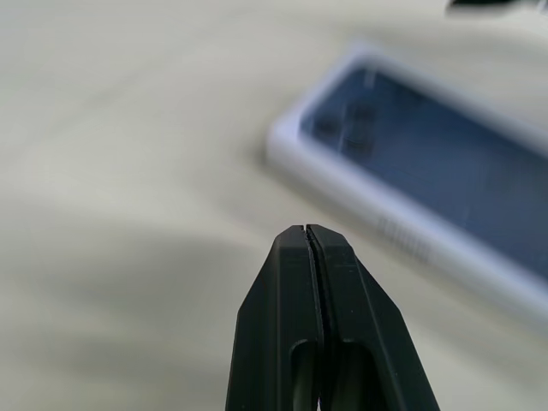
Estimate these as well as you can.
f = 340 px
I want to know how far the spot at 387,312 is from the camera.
2.4 inches from the camera.
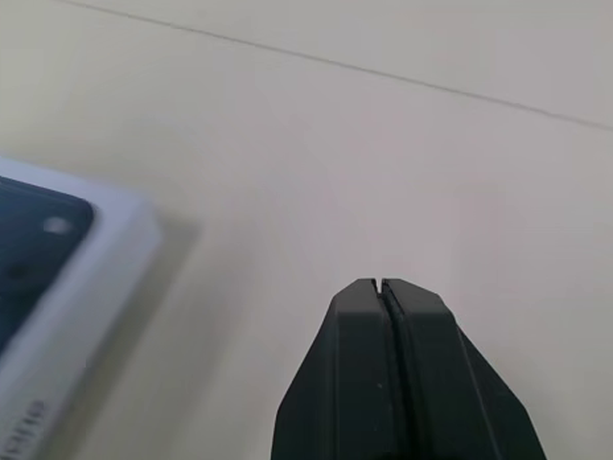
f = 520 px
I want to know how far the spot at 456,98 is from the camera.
9.5 inches from the camera.
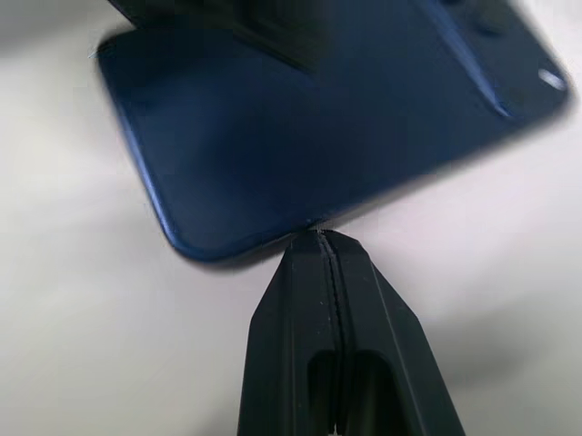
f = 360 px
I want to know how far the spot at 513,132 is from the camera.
4.4 inches from the camera.
